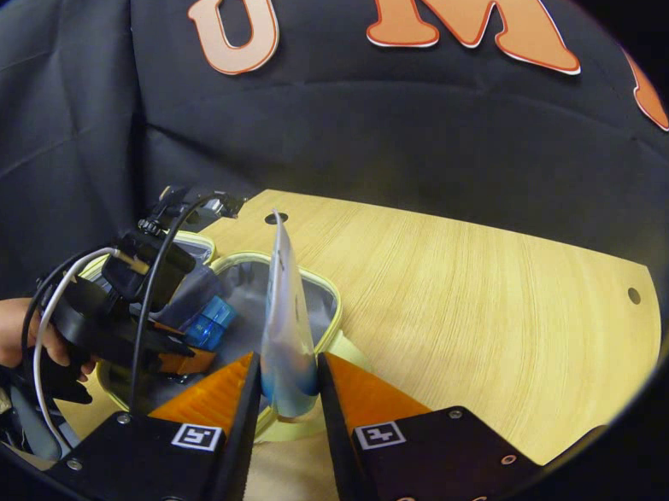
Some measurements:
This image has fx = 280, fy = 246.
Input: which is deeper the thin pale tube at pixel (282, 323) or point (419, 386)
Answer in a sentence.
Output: Depth comparison of the thin pale tube at pixel (282, 323) and point (419, 386): the farther is point (419, 386).
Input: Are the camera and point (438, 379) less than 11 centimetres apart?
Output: no
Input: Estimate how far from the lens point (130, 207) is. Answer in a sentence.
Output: Looking through the camera, point (130, 207) is about 73.1 centimetres away.
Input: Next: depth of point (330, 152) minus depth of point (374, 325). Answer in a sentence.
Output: The range offset of point (330, 152) beyond point (374, 325) is 19.6 centimetres.
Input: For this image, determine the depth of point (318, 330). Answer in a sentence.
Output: In camera coordinates, point (318, 330) has a depth of 34.6 centimetres.
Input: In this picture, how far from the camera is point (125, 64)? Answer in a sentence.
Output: From the lens, point (125, 64) is about 47.8 centimetres away.
